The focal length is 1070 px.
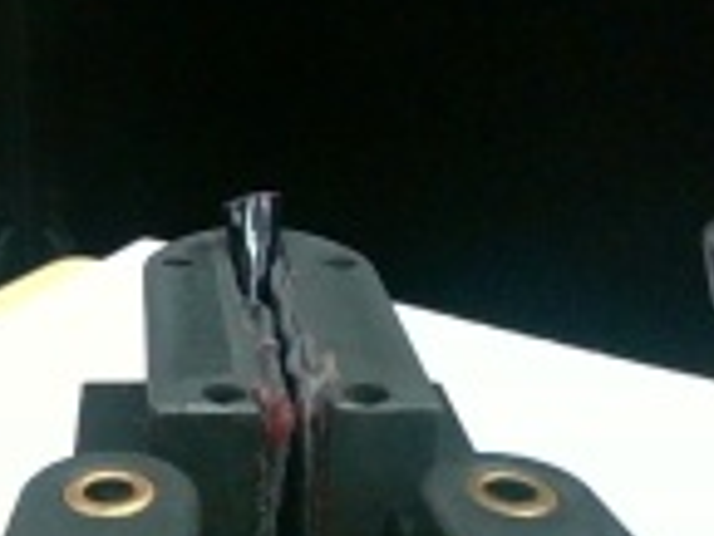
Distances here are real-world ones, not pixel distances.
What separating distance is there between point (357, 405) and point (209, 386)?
0.011 m

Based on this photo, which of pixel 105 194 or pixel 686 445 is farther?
pixel 105 194

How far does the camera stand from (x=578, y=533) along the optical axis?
0.237 feet

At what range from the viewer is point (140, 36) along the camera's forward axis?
1462 millimetres

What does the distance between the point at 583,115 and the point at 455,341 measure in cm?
64.5

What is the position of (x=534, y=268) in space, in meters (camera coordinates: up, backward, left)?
(-0.001, -1.293, -0.195)

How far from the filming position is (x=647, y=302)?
1243 millimetres

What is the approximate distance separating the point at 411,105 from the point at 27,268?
0.673 meters

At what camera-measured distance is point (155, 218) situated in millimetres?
1532

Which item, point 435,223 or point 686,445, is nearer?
point 686,445

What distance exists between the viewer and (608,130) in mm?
1225

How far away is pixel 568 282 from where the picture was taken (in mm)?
1278

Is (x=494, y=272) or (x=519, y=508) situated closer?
(x=519, y=508)

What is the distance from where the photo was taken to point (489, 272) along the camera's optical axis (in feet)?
4.322

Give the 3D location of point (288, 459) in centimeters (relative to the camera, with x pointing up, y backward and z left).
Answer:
(-1.5, -8.4, 0.6)

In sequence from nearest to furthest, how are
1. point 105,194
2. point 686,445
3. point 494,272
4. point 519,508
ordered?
point 519,508, point 686,445, point 494,272, point 105,194

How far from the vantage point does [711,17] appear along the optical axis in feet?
3.811

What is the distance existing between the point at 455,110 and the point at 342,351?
1.224 m

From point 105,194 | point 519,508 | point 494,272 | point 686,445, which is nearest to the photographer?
point 519,508

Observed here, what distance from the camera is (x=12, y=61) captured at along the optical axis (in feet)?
4.939

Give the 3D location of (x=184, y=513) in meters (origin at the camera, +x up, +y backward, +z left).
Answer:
(-0.016, -0.069, 0.011)

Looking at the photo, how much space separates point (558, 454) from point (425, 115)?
80.9 cm

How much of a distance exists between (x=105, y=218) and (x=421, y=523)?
5.073 ft
